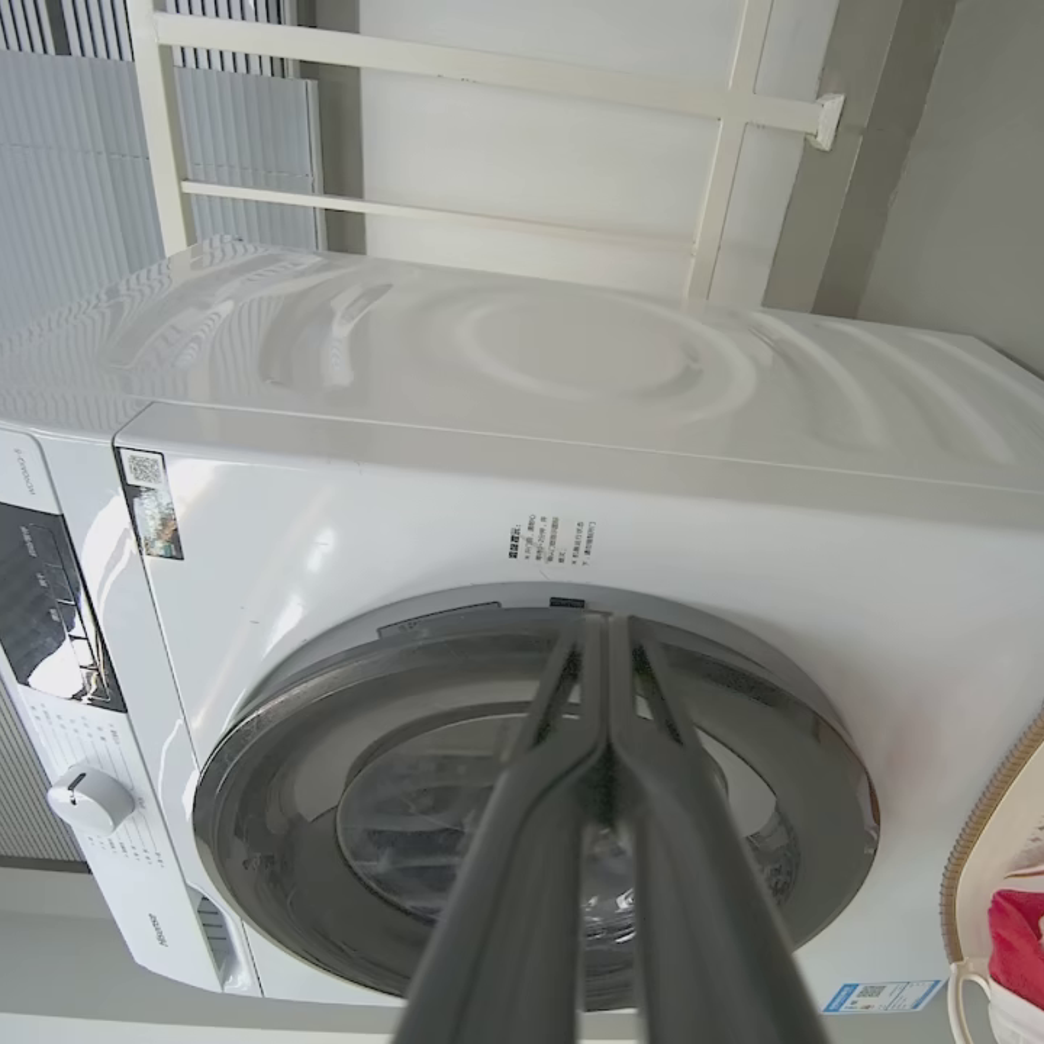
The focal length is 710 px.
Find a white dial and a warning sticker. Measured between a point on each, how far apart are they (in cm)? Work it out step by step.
White dial: pixel (93, 802), depth ≈ 53.4 cm
Warning sticker: pixel (550, 538), depth ≈ 41.0 cm
Gap in the image plane ≈ 41.4 cm
Depth gap = 53.4 - 41.0 = 12.4 cm
Distance = sqrt(gap in the image plane^2 + depth gap^2) = sqrt(41.4^2 + 12.4^2) = 43.2 cm
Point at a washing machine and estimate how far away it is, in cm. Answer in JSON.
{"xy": [305, 473], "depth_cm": 39.0}
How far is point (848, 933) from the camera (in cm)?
64.3
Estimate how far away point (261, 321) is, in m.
0.545
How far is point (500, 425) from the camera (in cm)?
44.1
